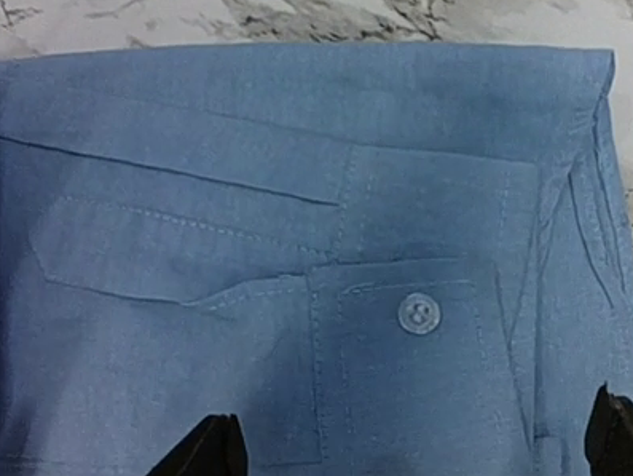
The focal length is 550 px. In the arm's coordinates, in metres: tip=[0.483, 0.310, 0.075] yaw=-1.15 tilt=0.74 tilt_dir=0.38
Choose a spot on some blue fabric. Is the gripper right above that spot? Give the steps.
Blue fabric: pixel (179, 235)
Where the gripper would land: (397, 406)
Offset right in the image ≈ -0.067 m
Offset up in the image ≈ 0.050 m
Image right, in the arm's axes = (cos(yaw), sin(yaw)) = (cos(-1.15), sin(-1.15)) = (0.408, -0.913)
Image up, in the arm's axes = (-sin(yaw), cos(yaw)) = (0.913, 0.408)
Move = offset right · image right + offset up · image up = -0.067 · (0.408, -0.913) + 0.050 · (0.913, 0.408) = (0.018, 0.082) m
New position = tip + move = (0.483, 0.310) + (0.018, 0.082) = (0.501, 0.392) m
Distance to move = √(0.018² + 0.082²) = 0.084 m
Lined up (within 0.02 m)? 0.084 ≥ 0.02, so no
